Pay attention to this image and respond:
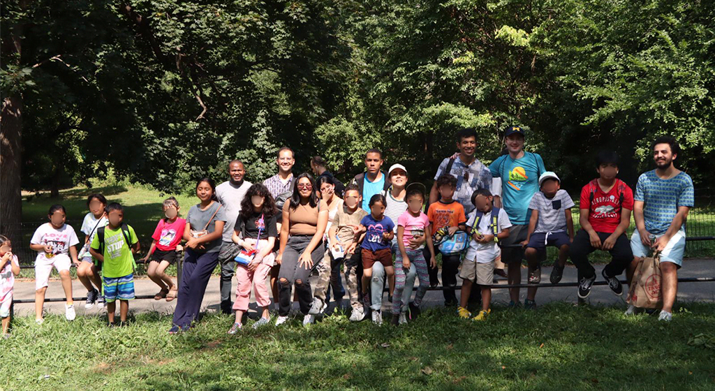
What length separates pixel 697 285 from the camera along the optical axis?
9.03 metres

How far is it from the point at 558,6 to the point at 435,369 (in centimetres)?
2461

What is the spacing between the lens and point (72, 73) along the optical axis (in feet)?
49.5

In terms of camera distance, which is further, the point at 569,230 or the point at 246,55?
the point at 246,55

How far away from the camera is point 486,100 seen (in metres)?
29.6

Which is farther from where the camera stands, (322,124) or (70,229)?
(322,124)

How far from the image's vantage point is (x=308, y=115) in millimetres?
19734

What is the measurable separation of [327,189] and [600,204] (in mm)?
3227

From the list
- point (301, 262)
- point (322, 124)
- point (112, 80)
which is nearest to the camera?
point (301, 262)

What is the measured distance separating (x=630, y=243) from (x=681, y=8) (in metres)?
16.4

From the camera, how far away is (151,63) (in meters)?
17.7

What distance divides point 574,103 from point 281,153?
2401cm

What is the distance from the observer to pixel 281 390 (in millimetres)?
5395

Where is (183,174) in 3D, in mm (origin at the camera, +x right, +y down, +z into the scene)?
(-5373, -635, 19328)

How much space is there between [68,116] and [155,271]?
17286mm

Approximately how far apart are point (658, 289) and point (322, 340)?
12.2 ft

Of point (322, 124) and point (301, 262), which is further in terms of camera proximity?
point (322, 124)

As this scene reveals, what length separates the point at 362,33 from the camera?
35094 mm

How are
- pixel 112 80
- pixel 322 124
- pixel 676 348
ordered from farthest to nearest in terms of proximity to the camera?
pixel 322 124
pixel 112 80
pixel 676 348

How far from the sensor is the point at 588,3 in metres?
24.8

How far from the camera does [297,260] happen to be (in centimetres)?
745

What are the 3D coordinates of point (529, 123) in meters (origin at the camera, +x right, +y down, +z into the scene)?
(8.52, -3.54, 31.02)

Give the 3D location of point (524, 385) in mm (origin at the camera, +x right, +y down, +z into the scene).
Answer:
(1395, 1581, 5227)
